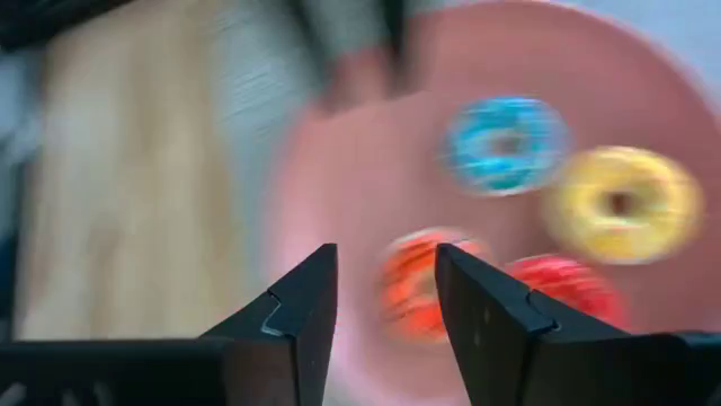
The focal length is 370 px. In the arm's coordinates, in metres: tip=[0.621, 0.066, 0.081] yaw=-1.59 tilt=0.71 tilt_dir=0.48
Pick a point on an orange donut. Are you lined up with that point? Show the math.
Orange donut: pixel (416, 281)
Where the gripper would land if lowered straight down: (431, 275)
Gap right in the picture: about -0.007 m
Gap up in the picture: about -0.002 m
Picture right, in the arm's axes = (cos(yaw), sin(yaw)) = (cos(-1.59), sin(-1.59)) = (-0.019, -1.000)
Picture up, in the arm's axes = (-sin(yaw), cos(yaw)) = (1.000, -0.019)
Move = gap right * picture right + gap up * picture up = -0.007 * (-0.019, -1.000) + (-0.002) * (1.000, -0.019) = (-0.002, 0.007) m
Target = tip + move = (0.621, 0.066) + (-0.002, 0.007) = (0.619, 0.073) m
Length of the move = sqrt((-0.002)^2 + 0.007^2) = 0.007 m
Lined up (within 0.02 m)? 0.007 < 0.02, so yes
